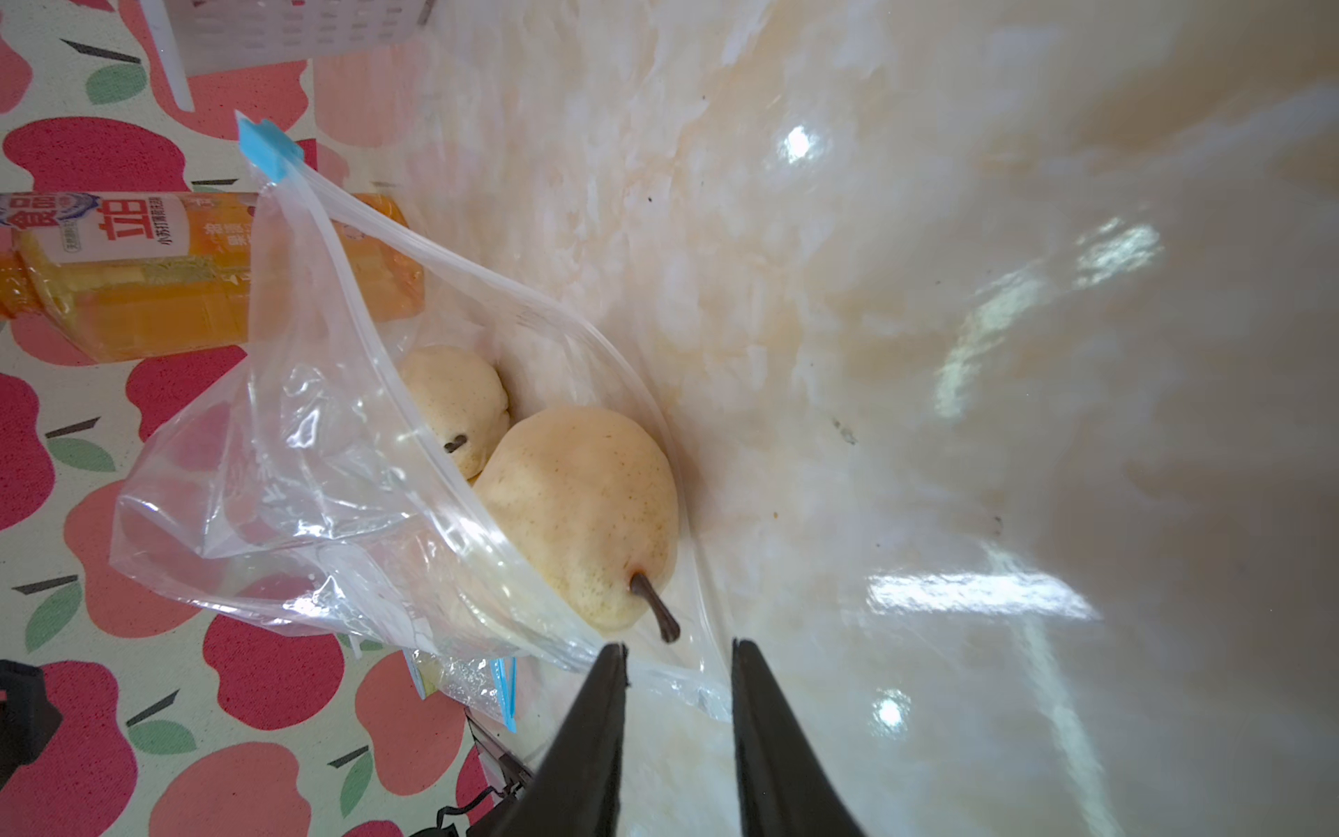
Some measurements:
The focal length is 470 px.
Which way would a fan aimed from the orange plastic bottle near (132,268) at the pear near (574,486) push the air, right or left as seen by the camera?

Right.

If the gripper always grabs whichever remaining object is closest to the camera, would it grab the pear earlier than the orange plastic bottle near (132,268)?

Yes.

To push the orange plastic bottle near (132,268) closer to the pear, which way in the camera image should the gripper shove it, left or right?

Right.

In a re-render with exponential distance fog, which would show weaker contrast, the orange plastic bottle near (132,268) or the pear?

The orange plastic bottle.

